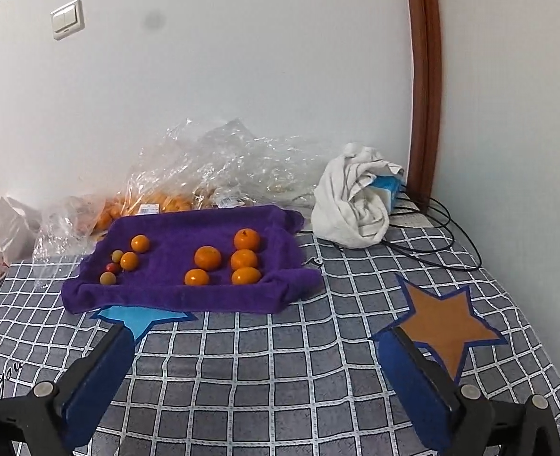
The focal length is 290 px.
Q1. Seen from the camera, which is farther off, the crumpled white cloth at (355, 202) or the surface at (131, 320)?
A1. the crumpled white cloth at (355, 202)

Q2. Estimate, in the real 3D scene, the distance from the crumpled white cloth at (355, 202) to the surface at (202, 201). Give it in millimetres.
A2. 302 mm

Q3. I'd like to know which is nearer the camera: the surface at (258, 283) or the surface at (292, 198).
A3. the surface at (258, 283)

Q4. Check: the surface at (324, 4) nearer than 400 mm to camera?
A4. no

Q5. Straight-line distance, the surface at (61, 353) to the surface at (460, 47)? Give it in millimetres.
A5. 896 mm

